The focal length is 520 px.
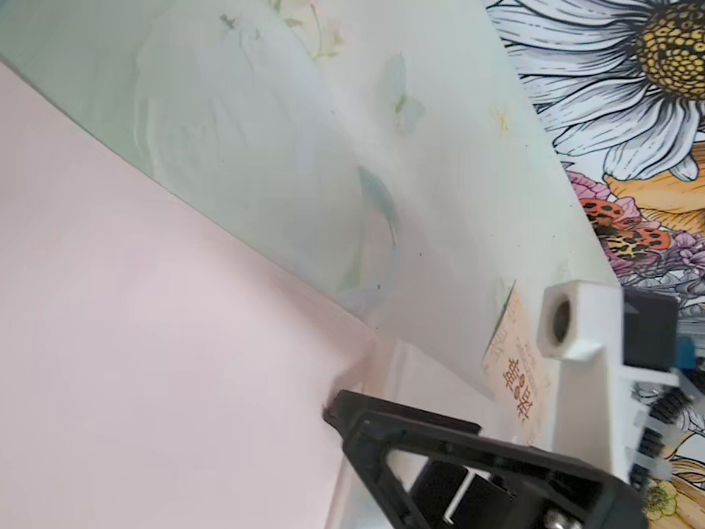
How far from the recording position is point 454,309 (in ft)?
1.26

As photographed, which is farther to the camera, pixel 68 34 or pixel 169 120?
pixel 169 120

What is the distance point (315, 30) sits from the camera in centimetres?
27.6

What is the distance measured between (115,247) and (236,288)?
5.7 centimetres

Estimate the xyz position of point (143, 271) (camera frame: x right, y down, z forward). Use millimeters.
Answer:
(-79, 3, 194)

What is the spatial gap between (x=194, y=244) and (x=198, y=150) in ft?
0.12

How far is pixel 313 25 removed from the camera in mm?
276

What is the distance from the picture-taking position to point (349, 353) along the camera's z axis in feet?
0.95

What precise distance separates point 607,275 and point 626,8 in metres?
0.37

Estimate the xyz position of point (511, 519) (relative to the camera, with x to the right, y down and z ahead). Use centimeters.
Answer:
(5.2, 7.9, 16.8)

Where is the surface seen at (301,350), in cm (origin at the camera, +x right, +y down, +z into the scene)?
(-2.7, 4.1, 25.9)

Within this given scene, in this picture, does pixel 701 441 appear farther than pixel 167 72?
Yes

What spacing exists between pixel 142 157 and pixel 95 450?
0.334ft

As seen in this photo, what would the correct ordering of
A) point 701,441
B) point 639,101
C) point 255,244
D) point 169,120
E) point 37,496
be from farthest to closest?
point 701,441
point 639,101
point 255,244
point 169,120
point 37,496

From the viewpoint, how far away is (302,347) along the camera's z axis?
261mm

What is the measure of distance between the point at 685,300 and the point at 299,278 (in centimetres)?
73.0

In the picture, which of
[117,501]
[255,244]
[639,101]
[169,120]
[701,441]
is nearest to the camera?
[117,501]

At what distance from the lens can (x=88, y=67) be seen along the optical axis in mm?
183

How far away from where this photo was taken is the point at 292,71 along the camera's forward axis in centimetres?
26.2

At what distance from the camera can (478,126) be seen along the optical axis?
1.364 feet

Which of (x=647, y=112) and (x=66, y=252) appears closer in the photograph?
(x=66, y=252)

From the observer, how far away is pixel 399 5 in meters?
0.33

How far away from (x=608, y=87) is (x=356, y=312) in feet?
1.07
